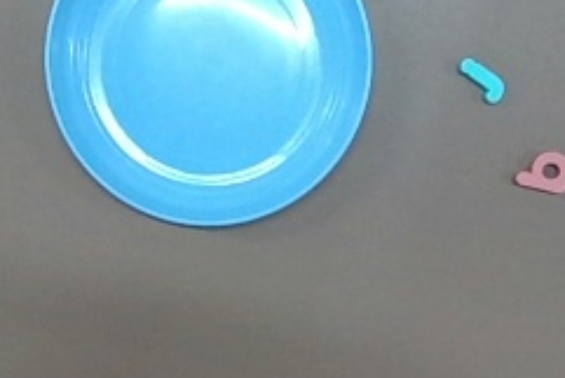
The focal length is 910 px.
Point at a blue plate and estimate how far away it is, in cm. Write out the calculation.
Location: (212, 59)
Opposite edges: (45, 59), (371, 59)
Apparent size = 371 - 45 = 326 px
Real size: about 19.8 cm
Distance = focal length * real size / apparent size = 910 * 19.8 / 326 = 55.3 cm
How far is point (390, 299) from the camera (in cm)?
59.5
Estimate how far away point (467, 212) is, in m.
0.59
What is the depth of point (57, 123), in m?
0.56
